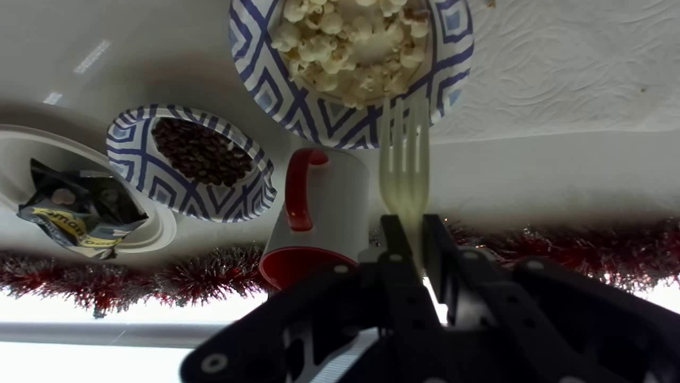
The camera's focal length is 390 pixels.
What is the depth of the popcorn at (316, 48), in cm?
26.4
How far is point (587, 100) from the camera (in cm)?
28.1
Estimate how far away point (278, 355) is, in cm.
8.8
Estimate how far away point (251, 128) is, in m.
0.347
